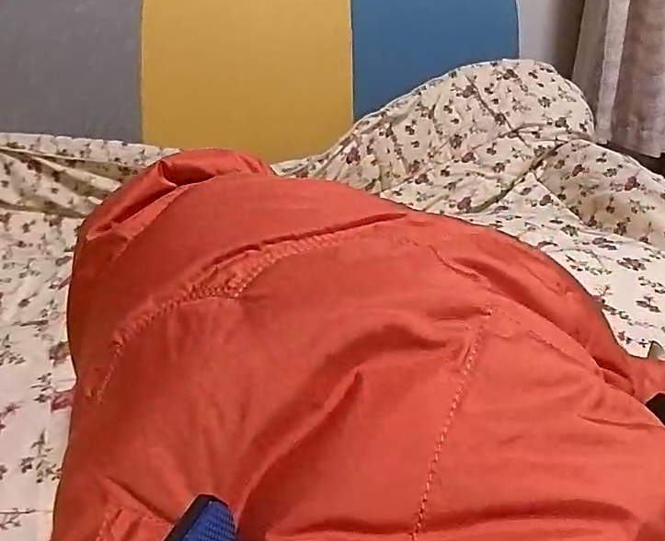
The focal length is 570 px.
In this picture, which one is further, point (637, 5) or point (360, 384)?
point (637, 5)

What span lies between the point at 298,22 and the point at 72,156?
1.484 feet

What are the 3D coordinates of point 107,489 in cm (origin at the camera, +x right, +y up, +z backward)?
(-5.9, -5.1, -12.7)

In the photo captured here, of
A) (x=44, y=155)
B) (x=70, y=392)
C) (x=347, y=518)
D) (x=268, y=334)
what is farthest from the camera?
(x=44, y=155)

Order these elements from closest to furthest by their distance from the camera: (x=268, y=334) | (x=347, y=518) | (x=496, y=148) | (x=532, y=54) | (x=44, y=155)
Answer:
(x=347, y=518), (x=268, y=334), (x=44, y=155), (x=496, y=148), (x=532, y=54)

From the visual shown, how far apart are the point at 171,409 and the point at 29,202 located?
901 mm

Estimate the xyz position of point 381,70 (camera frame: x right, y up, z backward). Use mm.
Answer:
(76, 377, -1020)

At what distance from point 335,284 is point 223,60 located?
909mm

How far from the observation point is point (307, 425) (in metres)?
0.116

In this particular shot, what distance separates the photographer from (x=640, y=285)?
439 mm

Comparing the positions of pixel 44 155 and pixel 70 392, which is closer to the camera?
pixel 70 392

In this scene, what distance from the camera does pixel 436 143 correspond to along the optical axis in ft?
3.427

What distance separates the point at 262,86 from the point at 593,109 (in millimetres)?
804

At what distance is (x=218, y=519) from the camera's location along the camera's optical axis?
102 millimetres

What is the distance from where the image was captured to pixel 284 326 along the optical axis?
0.131 meters

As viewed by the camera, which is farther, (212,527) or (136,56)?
(136,56)

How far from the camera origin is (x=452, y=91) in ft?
3.438

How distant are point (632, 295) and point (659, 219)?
1.432 feet

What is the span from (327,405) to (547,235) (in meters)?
0.629

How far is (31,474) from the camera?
262 millimetres

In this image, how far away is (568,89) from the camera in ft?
3.408

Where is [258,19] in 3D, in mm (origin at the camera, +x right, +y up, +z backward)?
(-152, 449, -948)

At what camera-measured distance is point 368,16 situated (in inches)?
39.47
